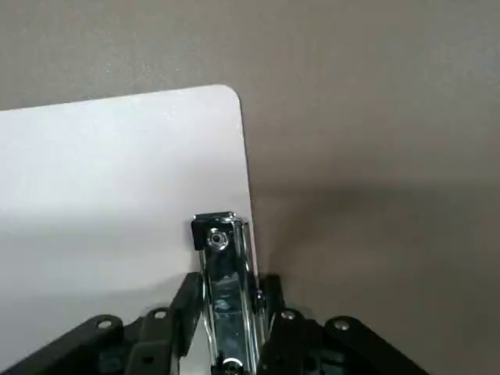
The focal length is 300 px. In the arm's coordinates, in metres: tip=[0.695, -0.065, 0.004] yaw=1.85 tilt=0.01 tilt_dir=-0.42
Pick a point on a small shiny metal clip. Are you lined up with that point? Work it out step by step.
Small shiny metal clip: pixel (233, 312)
Spot straight below the gripper: (235, 290)
Offset right in the picture ≈ 0.001 m
Offset up in the picture ≈ -0.004 m
Picture right, in the arm's axes = (cos(yaw), sin(yaw)) = (cos(1.85), sin(1.85)) = (-0.276, 0.961)
Picture up, in the arm's axes = (-sin(yaw), cos(yaw)) = (-0.961, -0.276)
Move = offset right · picture right + offset up · picture up = 0.001 · (-0.276, 0.961) + (-0.004) · (-0.961, -0.276) = (0.004, 0.002) m
New position = tip + move = (0.695, -0.065) + (0.004, 0.002) = (0.699, -0.063) m
Distance to move = √(0.004² + 0.002²) = 0.004 m
Lined up (within 0.02 m)? 0.004 < 0.02, so yes
